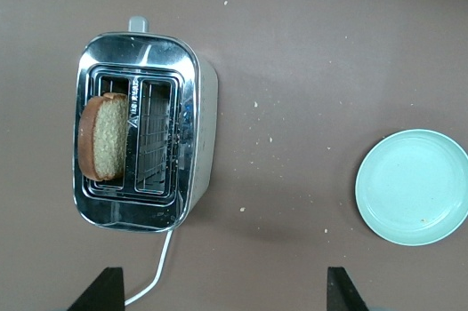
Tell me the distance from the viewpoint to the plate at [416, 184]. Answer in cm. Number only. 58.7
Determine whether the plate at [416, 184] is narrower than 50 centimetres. yep
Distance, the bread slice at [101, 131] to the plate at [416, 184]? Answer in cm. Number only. 50.2
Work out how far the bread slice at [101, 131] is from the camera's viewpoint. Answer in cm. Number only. 39.7
